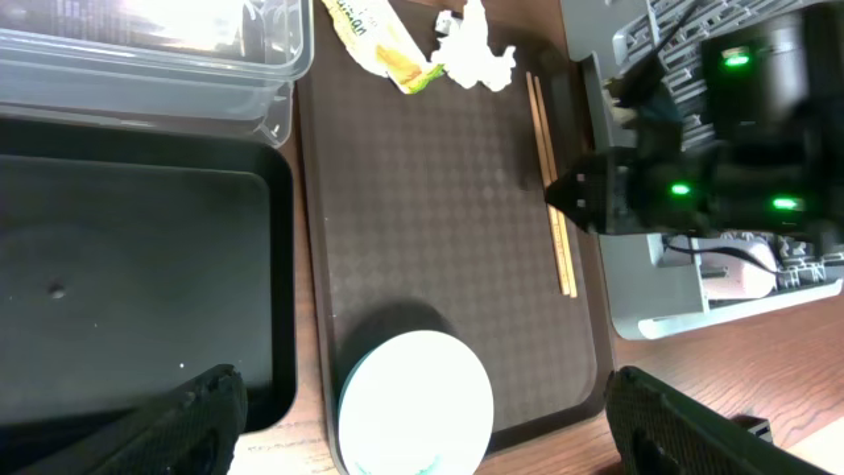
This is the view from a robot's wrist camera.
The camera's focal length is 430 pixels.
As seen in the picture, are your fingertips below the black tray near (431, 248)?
yes
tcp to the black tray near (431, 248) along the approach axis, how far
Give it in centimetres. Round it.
26 centimetres
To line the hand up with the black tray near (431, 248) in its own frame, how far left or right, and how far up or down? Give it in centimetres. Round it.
right by 1 centimetre, then down by 10 centimetres
